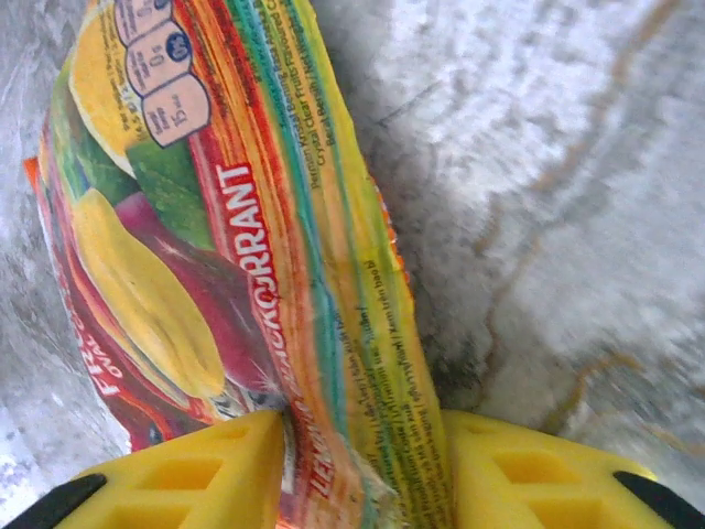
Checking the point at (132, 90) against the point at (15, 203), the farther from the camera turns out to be the point at (15, 203).
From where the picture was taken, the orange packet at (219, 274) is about 3.3 in away.
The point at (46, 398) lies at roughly 16.3 in from the camera.
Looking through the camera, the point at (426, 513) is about 3.0 in away.
